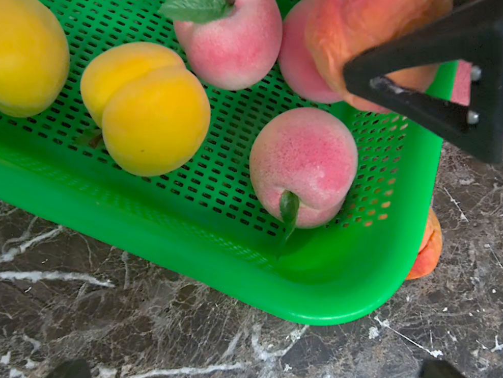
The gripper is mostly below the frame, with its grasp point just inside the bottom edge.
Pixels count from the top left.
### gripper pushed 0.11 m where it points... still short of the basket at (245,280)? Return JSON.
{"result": false}

